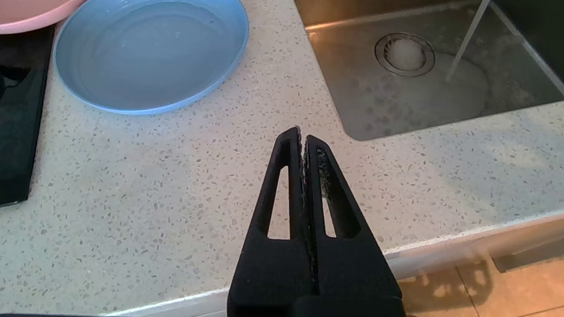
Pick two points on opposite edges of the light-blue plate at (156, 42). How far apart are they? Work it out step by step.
True size ≈ 20.7 cm
Edges: (55, 68), (247, 20)
Size in pixels = √((247 − 55)² + (68 − 20)²) = 198 px
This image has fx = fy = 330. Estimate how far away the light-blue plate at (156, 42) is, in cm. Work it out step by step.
Depth = focal length × true size ÷ size in pixels = 330 × 20.7 ÷ 198 = 34.5 cm
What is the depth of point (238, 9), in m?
0.367
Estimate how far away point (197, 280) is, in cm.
24.9
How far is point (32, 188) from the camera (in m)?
0.297
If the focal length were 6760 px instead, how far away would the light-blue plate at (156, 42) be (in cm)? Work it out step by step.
Depth = focal length × true size ÷ size in pixels = 6760 × 20.7 ÷ 198 = 706.7 cm
